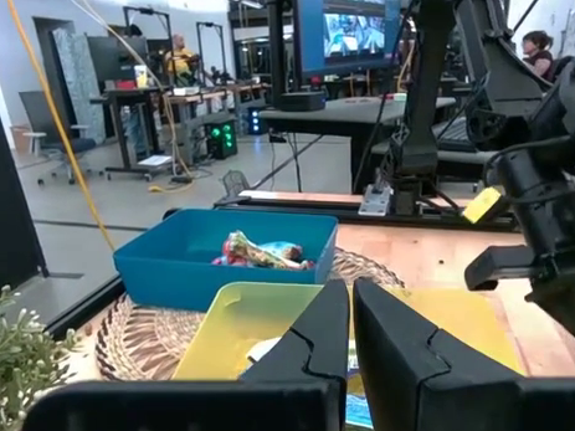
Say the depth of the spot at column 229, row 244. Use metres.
0.551 metres
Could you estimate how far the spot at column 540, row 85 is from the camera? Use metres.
0.395 metres
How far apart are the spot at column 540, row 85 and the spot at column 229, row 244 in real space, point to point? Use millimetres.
409 millimetres
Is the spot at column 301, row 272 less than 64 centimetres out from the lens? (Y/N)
Y
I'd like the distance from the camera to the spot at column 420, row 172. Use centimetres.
68.8 centimetres
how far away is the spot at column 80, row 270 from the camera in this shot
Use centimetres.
251.4 centimetres
